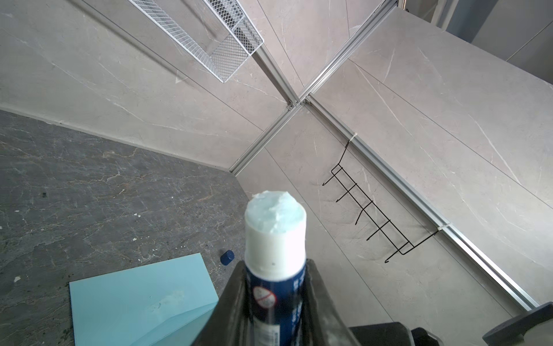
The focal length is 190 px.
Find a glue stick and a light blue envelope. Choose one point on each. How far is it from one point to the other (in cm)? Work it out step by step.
Glue stick: at (275, 215), depth ≈ 6.8 cm
Light blue envelope: at (147, 305), depth ≈ 30.0 cm
Gap across the image ≈ 27.6 cm
Depth gap = 30.0 − 6.8 = 23.2 cm
Straight-line distance = √(gap across the image² + depth gap²) = √(27.6² + 23.2²) = 36.1 cm
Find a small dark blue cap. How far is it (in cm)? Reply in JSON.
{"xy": [227, 257], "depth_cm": 47.1}
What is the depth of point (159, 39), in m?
0.426
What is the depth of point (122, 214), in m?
0.369
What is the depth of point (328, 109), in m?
0.785
